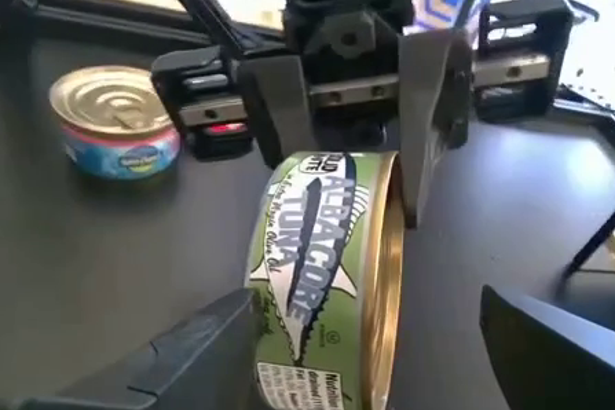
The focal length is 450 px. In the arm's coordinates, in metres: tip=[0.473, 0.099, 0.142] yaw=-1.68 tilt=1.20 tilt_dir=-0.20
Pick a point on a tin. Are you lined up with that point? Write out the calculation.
Tin: at (328, 288)
Where the gripper would land if it went straight down: (378, 303)
Offset right in the picture ≈ -0.014 m
Offset up in the picture ≈ -0.001 m
Picture right, in the arm's axes = (cos(yaw), sin(yaw)) = (cos(-1.68), sin(-1.68)) = (-0.109, -0.994)
Picture up, in the arm's axes = (-sin(yaw), cos(yaw)) = (0.994, -0.109)
Move = offset right * picture right + offset up * picture up = -0.014 * (-0.109, -0.994) + (-0.001) * (0.994, -0.109) = (0.001, 0.014) m
New position = tip + move = (0.473, 0.099) + (0.001, 0.014) = (0.474, 0.113) m
Length of the move = sqrt(0.001^2 + 0.014^2) = 0.014 m
Lined up (within 0.02 m)? 0.014 < 0.02, so yes
